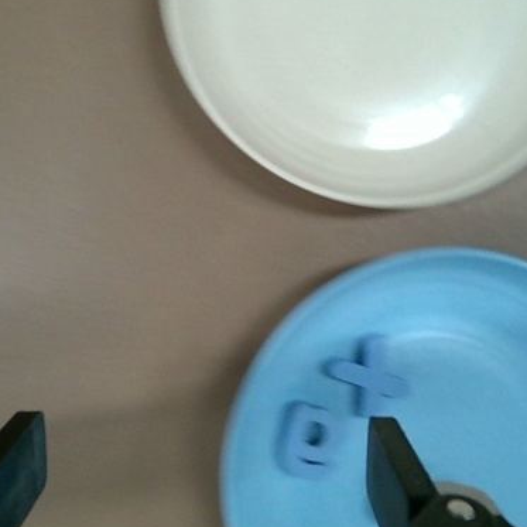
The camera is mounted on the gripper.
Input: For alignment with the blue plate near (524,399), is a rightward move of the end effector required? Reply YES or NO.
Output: YES
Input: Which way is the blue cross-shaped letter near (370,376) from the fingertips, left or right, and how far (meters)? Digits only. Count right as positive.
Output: +0.069
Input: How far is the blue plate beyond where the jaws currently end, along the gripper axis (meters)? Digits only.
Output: 0.088
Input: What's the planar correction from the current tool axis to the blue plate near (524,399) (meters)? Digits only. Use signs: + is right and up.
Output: +0.142, -0.022
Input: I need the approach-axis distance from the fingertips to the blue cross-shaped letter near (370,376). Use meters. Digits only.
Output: 0.084
